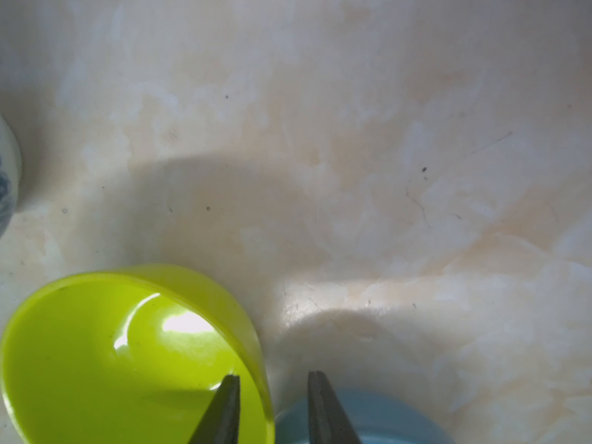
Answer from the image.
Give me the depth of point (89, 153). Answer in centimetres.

Point (89, 153) sits about 14.4 centimetres away.

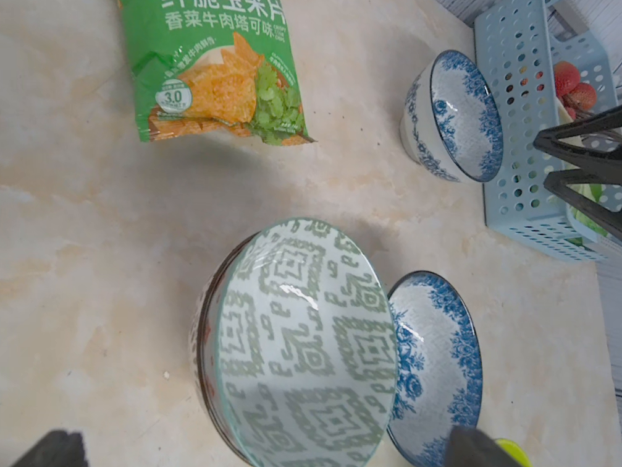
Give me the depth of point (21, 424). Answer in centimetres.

Point (21, 424) sits about 17.7 centimetres away.

